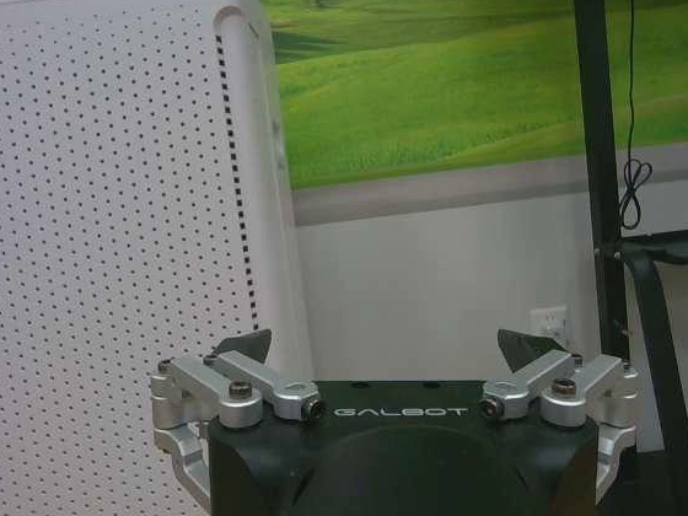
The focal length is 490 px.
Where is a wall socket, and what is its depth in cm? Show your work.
Position in the image: (548, 322)
Edges: (531, 326), (565, 326)
Size in the image = 565 - 531 = 34 px
Actual size ≈ 7.7 cm
Distance from the camera = focal length · actual size / size in the image = 490 · 7.7 / 34 = 111.0 cm
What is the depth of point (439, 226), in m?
1.110
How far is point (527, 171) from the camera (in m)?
1.096
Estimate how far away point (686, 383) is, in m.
1.127
